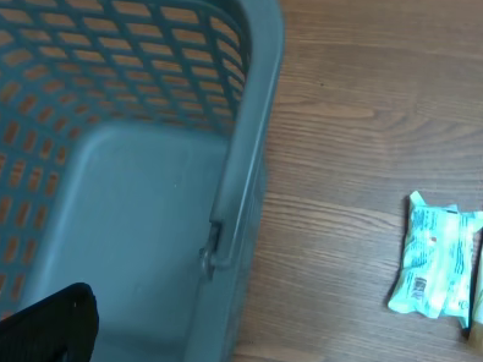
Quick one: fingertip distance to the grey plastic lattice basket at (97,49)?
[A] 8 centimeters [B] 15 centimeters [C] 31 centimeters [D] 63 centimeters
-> C
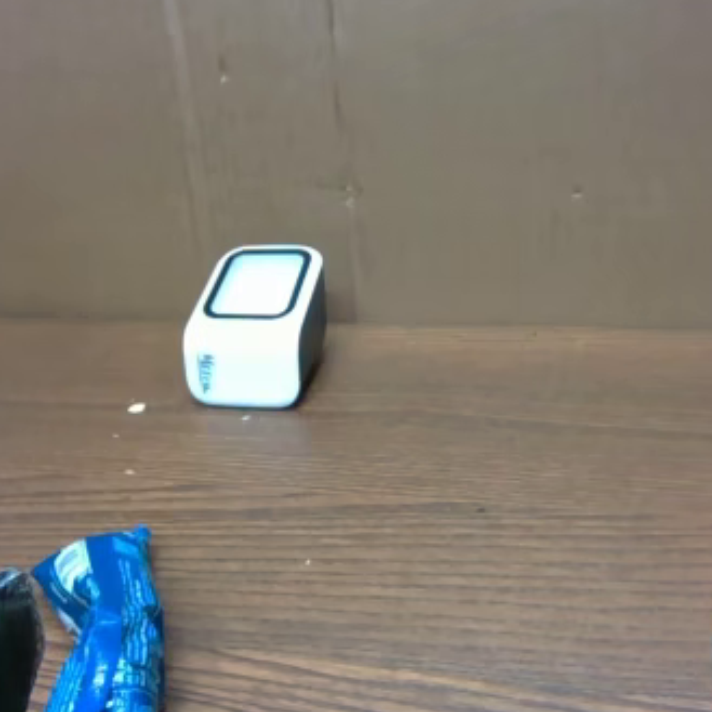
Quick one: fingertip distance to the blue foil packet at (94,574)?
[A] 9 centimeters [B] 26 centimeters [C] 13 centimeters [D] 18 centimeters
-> B
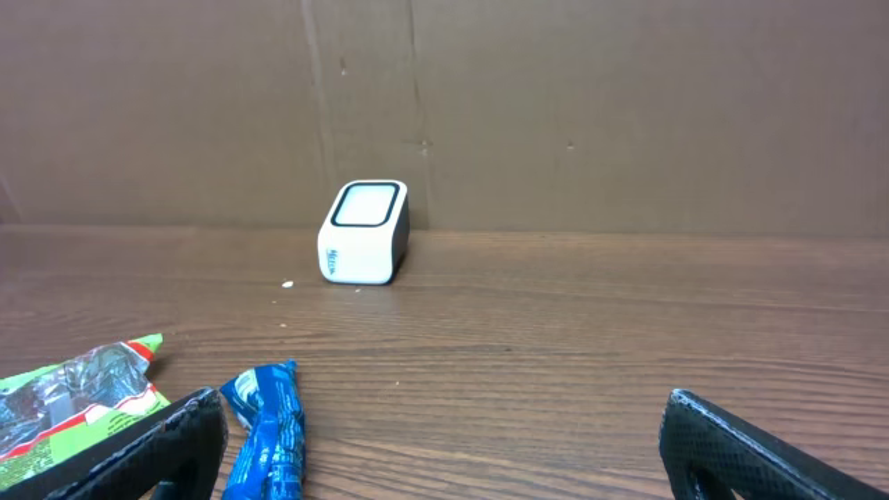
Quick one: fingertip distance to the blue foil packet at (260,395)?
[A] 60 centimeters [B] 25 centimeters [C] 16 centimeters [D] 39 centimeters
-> B
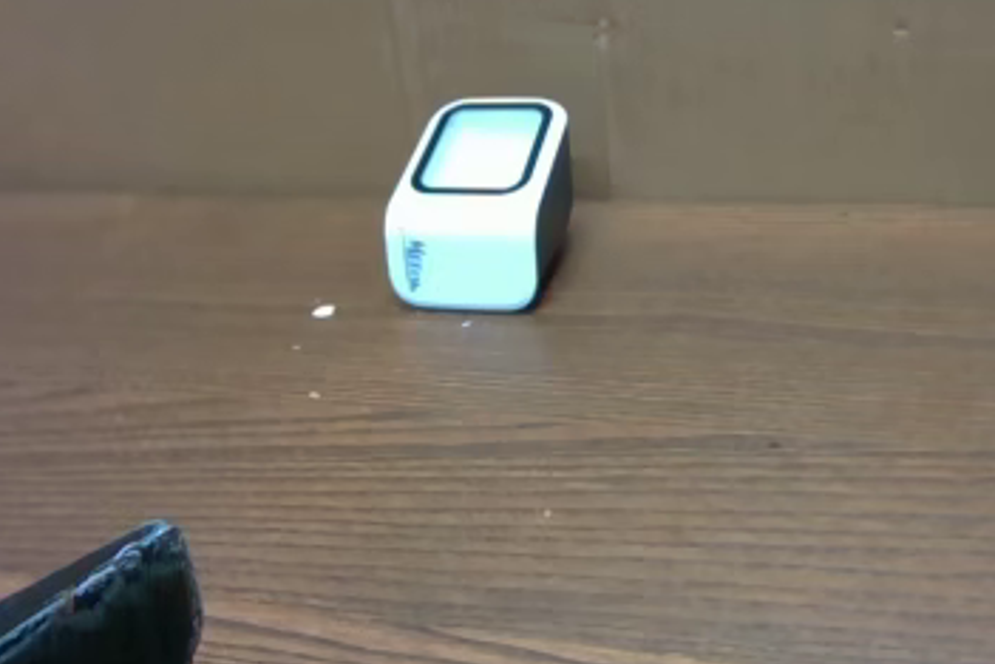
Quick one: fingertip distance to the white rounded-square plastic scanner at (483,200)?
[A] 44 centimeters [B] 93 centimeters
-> A
